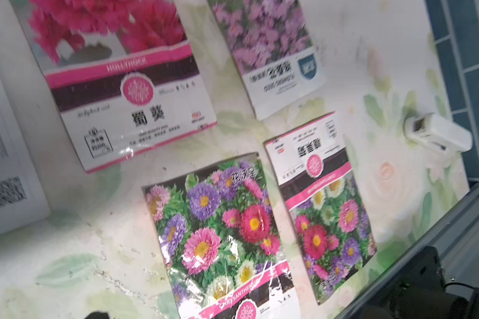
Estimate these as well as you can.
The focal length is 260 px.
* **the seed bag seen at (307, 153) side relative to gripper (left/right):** right
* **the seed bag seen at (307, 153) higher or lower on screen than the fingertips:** higher
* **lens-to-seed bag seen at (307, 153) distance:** 28.6 cm
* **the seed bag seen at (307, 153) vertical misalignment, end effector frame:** down: 3.1 cm
